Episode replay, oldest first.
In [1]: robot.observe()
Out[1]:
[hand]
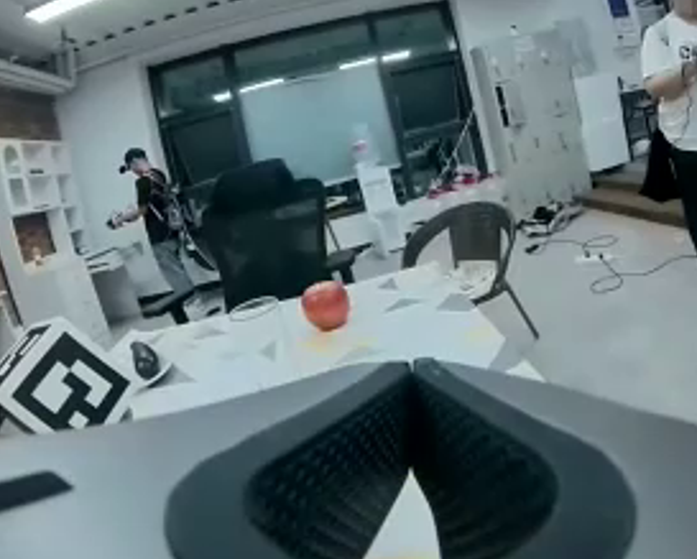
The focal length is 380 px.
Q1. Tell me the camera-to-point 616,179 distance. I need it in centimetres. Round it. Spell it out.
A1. three hundred eighteen centimetres

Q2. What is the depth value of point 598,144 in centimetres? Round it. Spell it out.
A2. three hundred twenty-nine centimetres

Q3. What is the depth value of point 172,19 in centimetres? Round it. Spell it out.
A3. three hundred thirty-one centimetres

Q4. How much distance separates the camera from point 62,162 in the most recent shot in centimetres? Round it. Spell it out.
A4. three hundred fifty-two centimetres

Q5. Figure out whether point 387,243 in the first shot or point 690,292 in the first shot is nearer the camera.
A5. point 690,292 in the first shot

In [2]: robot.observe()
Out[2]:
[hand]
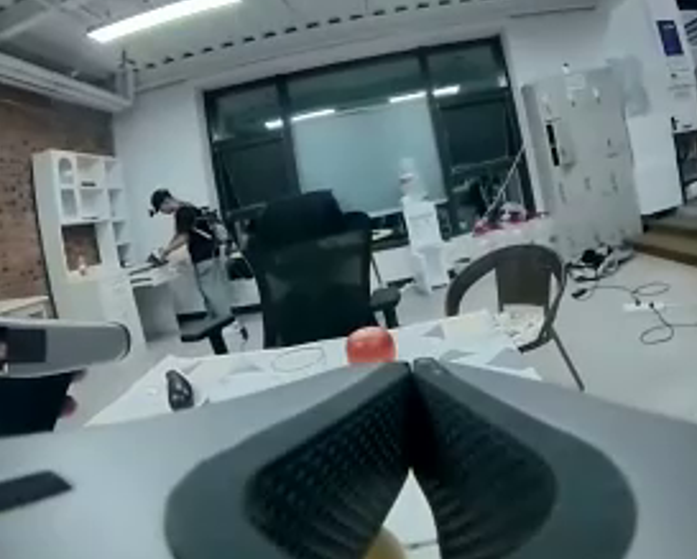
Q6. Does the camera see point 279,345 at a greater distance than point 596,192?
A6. nope

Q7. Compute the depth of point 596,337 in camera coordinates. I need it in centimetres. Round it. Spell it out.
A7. one hundred ninety-seven centimetres

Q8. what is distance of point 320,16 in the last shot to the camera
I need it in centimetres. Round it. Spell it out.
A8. three hundred twenty-seven centimetres

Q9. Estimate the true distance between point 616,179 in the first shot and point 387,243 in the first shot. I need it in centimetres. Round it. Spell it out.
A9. two hundred forty-one centimetres

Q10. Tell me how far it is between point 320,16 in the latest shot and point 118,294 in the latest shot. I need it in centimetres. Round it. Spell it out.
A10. three hundred twenty-eight centimetres

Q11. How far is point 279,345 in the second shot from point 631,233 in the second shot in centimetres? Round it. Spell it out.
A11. three hundred fifty-one centimetres

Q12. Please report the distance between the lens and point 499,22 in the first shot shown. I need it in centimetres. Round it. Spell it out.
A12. three hundred thirty-five centimetres

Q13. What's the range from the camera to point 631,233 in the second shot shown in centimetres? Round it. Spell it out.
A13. three hundred twenty-one centimetres

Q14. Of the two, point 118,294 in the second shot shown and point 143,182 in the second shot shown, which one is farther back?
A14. point 143,182 in the second shot shown

